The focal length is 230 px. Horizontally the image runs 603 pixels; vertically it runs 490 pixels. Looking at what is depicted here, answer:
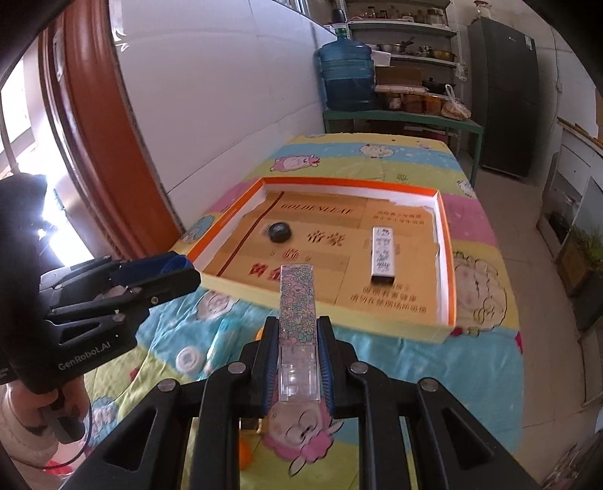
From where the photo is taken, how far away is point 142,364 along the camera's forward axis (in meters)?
0.202

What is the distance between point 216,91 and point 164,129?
0.165 metres

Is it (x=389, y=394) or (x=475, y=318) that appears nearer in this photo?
(x=389, y=394)

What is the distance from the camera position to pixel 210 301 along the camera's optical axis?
254 millimetres

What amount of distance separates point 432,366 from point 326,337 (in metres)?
0.130

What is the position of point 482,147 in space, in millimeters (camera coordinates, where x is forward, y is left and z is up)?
(1334, -1589, 1001)

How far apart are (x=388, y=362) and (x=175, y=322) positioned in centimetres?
23.2

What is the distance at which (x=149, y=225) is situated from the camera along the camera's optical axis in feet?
1.044

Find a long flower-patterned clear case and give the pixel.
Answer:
(298, 302)

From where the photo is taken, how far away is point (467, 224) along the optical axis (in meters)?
0.274

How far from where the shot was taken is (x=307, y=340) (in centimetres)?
11.3

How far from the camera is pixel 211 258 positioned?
0.305 meters

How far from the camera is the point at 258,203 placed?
391 millimetres

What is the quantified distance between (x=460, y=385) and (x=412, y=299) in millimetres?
100

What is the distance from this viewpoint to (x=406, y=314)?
0.656 ft

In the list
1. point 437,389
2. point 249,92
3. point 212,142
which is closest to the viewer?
point 437,389

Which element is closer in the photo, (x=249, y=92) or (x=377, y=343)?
(x=377, y=343)

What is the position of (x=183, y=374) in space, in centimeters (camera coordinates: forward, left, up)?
(19.2, 11.5, -11.2)
